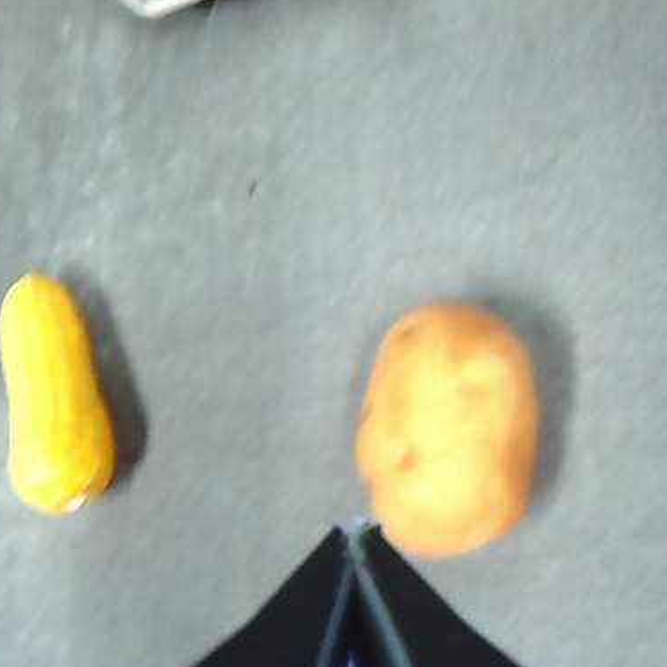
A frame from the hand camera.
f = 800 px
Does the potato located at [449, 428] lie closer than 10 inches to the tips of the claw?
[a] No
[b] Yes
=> [b]
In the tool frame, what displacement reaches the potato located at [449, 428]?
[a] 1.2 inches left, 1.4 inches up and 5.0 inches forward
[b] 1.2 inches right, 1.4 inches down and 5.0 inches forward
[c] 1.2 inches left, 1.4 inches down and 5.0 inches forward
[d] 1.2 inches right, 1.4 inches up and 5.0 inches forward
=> [b]
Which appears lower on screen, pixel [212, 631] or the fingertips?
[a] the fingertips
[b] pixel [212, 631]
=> [b]
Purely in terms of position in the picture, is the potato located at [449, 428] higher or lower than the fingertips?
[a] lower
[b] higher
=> [b]
